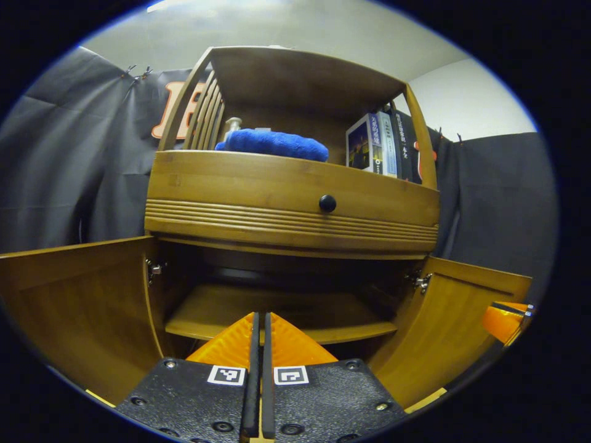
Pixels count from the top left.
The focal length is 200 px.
> Which has more distance from the camera: the point at [287, 171] or the inner shelf near [217, 307]? Tell me briefly.
It would be the inner shelf near [217, 307].
> Give me the range from the camera to the blue towel near [272, 143]. Tell me briefly.
It's roughly 0.291 meters from the lens.
> I'd like to know which is nearer the camera: the point at [222, 93] or the wooden shoe cabinet near [290, 197]. Tell me briefly.
The wooden shoe cabinet near [290, 197] is closest.
